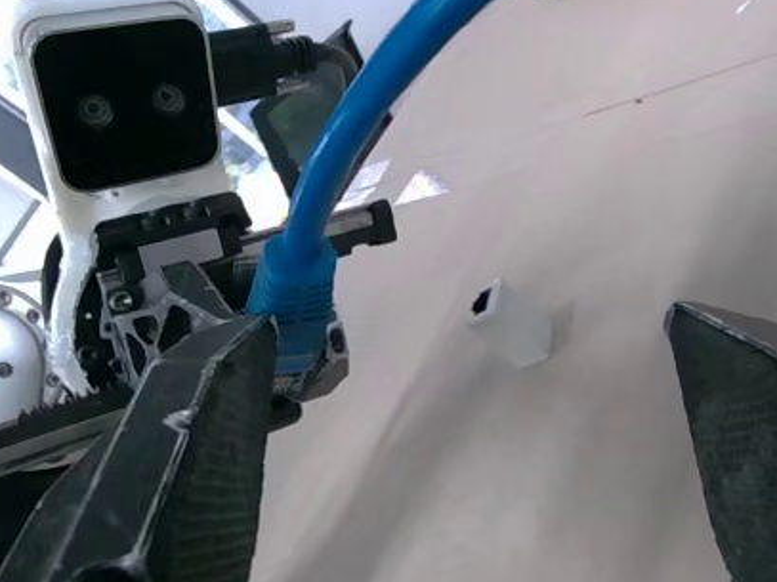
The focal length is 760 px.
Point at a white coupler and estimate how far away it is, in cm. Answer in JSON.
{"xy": [510, 321], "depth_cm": 29.5}
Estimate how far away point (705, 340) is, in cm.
9.3
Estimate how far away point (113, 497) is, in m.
0.061
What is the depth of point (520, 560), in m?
0.239
